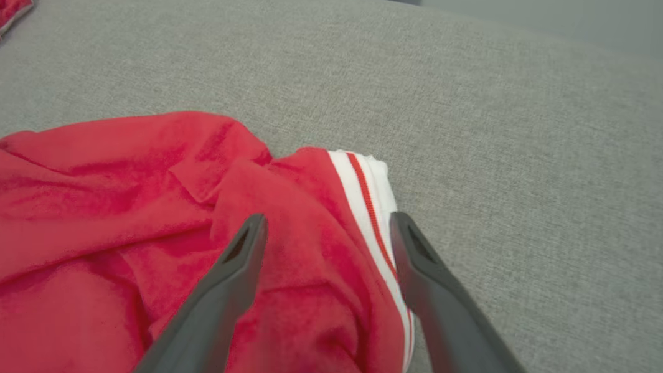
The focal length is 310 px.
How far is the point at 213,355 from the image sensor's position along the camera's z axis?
0.065 m

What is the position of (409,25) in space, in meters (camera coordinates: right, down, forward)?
(0.062, -0.128, 0.252)

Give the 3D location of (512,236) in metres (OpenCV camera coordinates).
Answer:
(0.094, 0.026, 0.162)

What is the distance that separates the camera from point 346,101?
0.691 feet

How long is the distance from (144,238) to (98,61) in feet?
0.639

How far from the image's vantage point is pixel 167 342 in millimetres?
61

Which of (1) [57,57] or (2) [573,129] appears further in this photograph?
(1) [57,57]

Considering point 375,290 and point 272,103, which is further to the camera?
point 272,103

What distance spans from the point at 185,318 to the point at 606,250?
19.3cm

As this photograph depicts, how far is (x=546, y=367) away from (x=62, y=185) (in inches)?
10.70

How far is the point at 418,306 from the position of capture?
82 millimetres

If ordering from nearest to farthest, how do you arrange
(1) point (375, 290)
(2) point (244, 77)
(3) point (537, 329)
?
1. (1) point (375, 290)
2. (3) point (537, 329)
3. (2) point (244, 77)

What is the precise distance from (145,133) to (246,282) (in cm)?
14.8

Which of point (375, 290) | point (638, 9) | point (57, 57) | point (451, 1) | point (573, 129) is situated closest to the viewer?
point (375, 290)

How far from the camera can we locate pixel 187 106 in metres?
0.220

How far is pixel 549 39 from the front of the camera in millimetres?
239

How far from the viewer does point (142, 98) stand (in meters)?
0.228

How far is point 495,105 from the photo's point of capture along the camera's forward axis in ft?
0.665

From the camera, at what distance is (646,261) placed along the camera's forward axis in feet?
0.501

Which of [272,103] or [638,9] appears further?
[638,9]

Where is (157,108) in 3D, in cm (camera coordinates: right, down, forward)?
(-12.8, -5.8, 22.2)

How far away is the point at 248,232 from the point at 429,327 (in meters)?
0.059

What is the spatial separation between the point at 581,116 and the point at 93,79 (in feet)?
1.178
